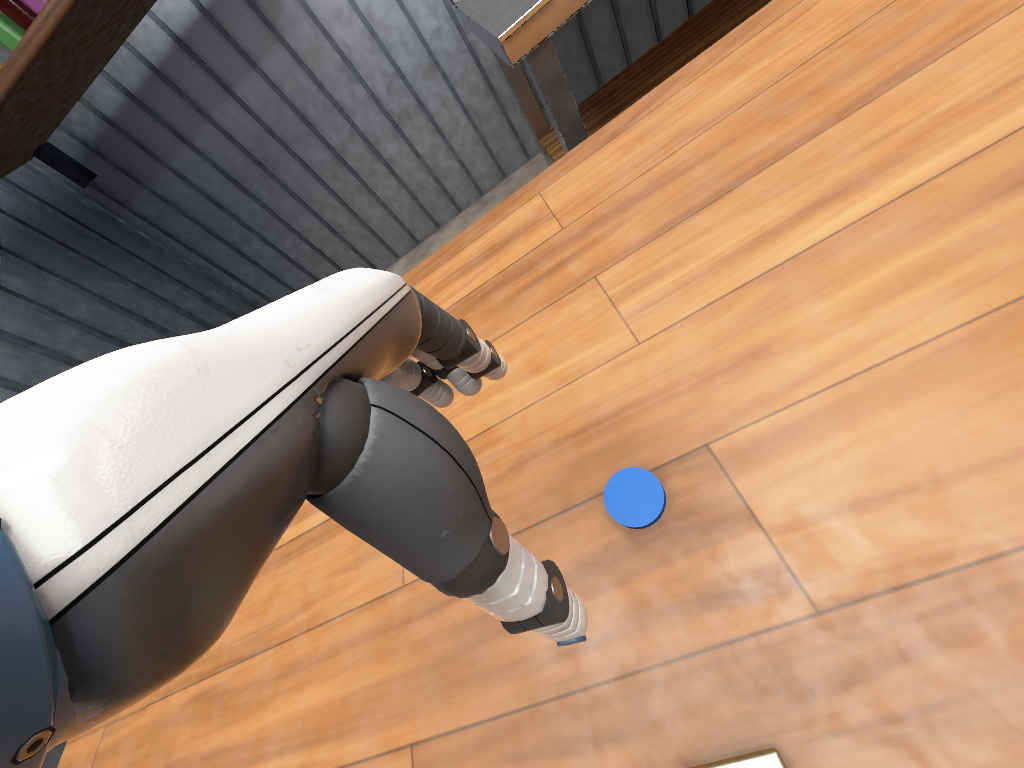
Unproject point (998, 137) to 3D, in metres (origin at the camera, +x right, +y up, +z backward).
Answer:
(0.446, 0.226, -0.354)

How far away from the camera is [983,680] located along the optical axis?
0.220 metres

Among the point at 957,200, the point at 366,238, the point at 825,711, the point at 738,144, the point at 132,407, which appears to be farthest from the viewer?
the point at 366,238

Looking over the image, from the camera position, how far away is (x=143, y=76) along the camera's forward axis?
1789 millimetres

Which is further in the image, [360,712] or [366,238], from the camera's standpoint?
[366,238]

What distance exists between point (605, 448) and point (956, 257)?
33.7 centimetres

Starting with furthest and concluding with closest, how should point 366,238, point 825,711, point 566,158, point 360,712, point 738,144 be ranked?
1. point 366,238
2. point 566,158
3. point 738,144
4. point 360,712
5. point 825,711

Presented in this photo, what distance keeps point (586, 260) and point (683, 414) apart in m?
0.283

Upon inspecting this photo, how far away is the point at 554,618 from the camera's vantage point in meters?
0.152

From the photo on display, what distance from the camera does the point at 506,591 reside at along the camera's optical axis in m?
0.137

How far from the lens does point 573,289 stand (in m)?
0.545

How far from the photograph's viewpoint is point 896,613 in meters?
0.248

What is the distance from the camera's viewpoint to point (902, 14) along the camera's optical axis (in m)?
0.479

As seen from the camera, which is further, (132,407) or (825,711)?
(825,711)

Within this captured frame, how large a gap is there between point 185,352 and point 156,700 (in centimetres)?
84.6

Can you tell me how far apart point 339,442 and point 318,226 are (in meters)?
2.826

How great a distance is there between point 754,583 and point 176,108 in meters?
2.862

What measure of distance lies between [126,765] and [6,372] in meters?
1.766

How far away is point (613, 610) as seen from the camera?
0.330m

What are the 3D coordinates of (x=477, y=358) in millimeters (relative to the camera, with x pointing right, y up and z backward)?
(-21, 16, -237)

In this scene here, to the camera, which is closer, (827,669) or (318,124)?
(827,669)

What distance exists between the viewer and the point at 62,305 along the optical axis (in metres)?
1.742

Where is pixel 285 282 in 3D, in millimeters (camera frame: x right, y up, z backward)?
(-1568, 703, -2668)
